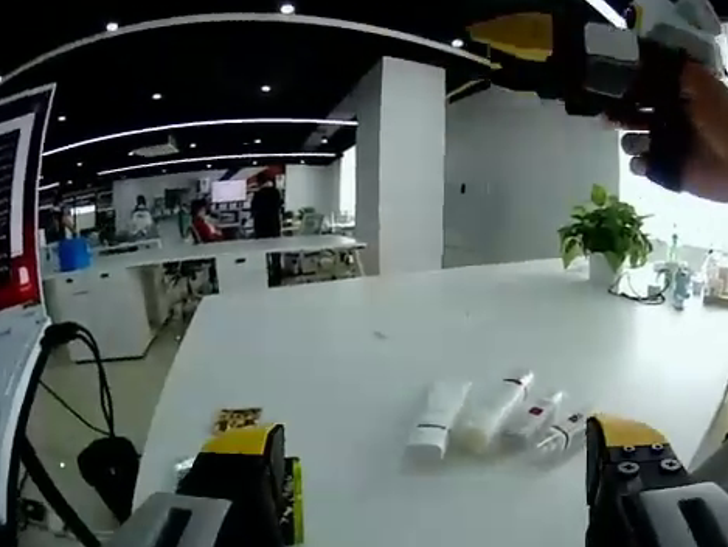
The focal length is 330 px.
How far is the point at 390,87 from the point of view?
2.69 m

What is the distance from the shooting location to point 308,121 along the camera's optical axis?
15.861 ft

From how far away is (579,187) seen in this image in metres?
2.33

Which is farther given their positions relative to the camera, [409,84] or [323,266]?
[323,266]

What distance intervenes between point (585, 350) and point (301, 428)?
0.52 meters

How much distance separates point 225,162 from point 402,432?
630.5 cm

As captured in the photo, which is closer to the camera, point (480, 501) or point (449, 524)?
point (449, 524)

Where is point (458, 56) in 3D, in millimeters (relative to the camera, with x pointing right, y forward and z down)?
(850, 2717, -2220)

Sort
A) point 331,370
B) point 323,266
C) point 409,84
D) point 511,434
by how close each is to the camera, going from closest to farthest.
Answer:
point 511,434, point 331,370, point 409,84, point 323,266

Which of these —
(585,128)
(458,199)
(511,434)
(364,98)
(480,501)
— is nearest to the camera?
(480,501)

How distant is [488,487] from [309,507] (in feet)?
0.57

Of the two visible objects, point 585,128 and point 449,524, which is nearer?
point 449,524

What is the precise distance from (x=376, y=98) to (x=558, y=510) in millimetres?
3173

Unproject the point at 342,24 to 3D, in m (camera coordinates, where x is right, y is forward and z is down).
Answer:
(-0.299, 2.157, -2.046)

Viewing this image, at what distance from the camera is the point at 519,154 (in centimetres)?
291.9

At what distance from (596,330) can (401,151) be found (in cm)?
258.9

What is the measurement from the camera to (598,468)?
2.57 inches

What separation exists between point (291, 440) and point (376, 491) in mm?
130

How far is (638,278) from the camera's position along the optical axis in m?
0.95

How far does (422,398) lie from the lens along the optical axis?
0.44m

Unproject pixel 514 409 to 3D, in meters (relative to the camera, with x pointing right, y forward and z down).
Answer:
(0.179, 0.349, 0.170)

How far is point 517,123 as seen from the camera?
2882mm

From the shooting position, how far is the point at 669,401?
0.964 ft
